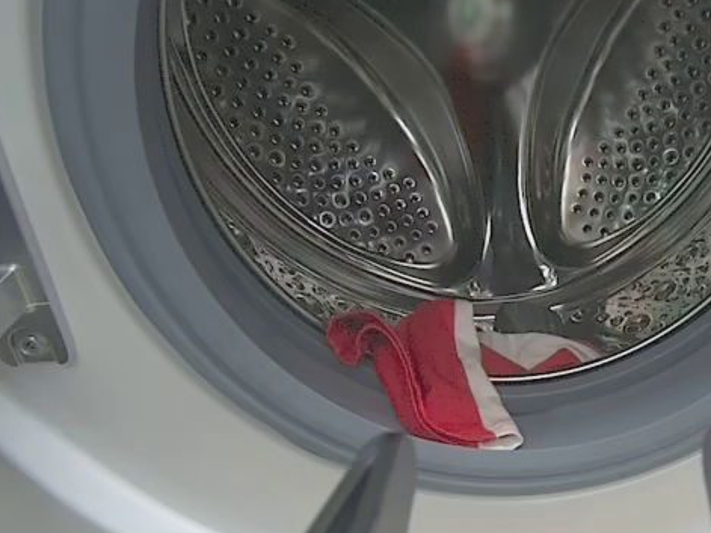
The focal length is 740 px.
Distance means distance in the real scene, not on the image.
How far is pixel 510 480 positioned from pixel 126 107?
8.10 inches

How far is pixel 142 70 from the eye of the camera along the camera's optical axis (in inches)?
10.74

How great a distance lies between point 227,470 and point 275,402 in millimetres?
40

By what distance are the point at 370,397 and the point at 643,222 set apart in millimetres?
364

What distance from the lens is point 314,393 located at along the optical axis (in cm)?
30.5

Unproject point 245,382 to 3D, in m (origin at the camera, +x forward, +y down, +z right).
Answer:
(0.301, 0.046, -0.041)

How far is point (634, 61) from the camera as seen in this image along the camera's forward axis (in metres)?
0.555

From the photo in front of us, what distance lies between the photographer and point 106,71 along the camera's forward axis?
10.46 inches

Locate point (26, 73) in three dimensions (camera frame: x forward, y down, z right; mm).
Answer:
(268, -58, -99)

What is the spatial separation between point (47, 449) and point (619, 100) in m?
0.457

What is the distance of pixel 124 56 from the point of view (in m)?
0.264

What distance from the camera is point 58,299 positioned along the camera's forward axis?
0.973 ft

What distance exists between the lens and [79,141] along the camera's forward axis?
273 millimetres

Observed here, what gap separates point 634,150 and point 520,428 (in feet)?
1.144

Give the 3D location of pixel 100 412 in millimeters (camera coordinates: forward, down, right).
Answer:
(311, 58, -96)

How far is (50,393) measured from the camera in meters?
0.311

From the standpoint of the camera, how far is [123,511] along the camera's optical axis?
1.041 ft
